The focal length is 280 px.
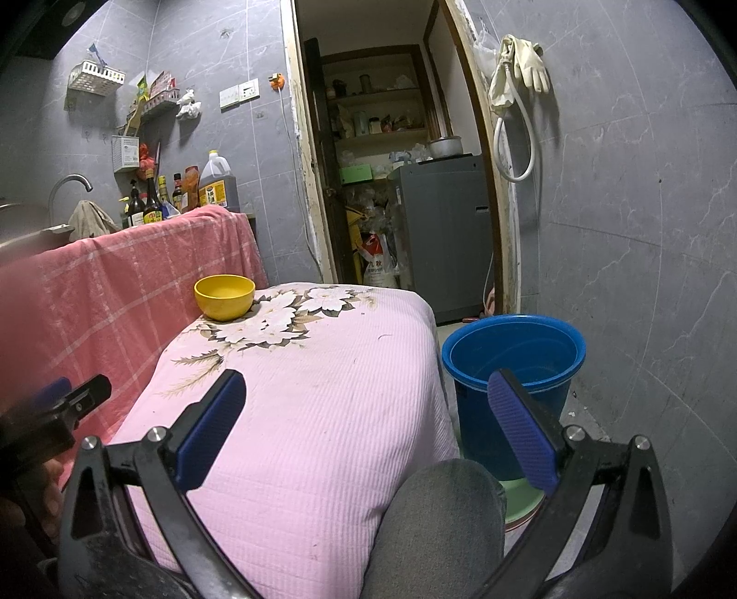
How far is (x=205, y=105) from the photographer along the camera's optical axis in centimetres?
82.9

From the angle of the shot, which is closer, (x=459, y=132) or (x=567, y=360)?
(x=567, y=360)

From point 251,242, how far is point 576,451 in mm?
937

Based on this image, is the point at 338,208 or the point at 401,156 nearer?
the point at 338,208

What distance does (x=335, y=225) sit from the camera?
5.646 feet

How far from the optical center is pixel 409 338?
416 millimetres

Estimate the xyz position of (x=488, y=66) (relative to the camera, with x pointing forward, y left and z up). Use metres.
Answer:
(0.685, -0.444, 0.799)

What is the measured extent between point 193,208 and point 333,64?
196.3 centimetres

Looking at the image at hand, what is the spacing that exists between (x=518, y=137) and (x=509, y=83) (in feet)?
0.737

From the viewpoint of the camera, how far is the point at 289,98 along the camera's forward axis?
838 millimetres

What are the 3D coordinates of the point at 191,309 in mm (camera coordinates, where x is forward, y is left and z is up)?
(547, 383, -37)

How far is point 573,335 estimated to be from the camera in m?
0.411

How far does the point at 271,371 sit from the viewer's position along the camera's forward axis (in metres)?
0.358

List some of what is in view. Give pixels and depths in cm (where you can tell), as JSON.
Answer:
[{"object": "blue bucket", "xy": [514, 368]}, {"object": "grey-clad knee", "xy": [438, 525], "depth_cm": 15.2}]

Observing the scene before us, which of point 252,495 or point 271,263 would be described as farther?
point 271,263

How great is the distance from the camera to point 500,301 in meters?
1.109

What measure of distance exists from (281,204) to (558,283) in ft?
3.406

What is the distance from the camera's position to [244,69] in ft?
2.579
